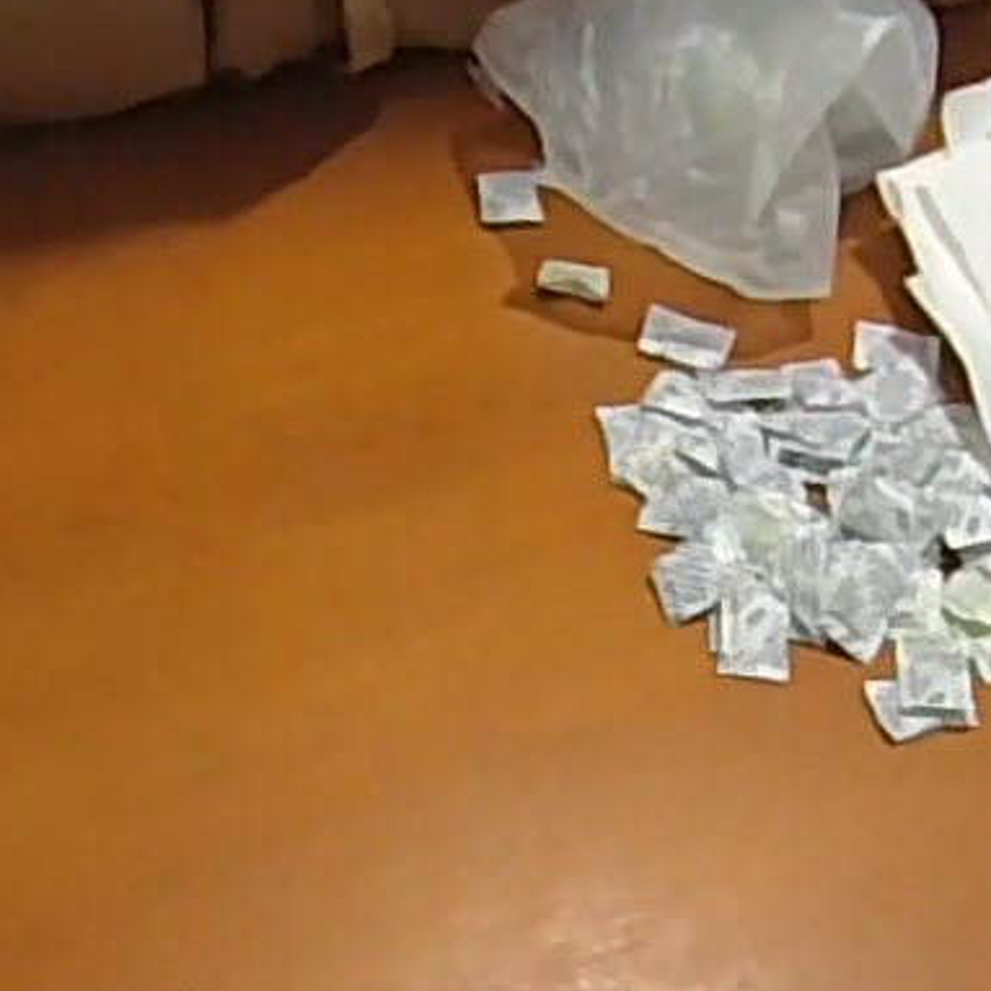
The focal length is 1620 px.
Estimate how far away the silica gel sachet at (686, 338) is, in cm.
75.6
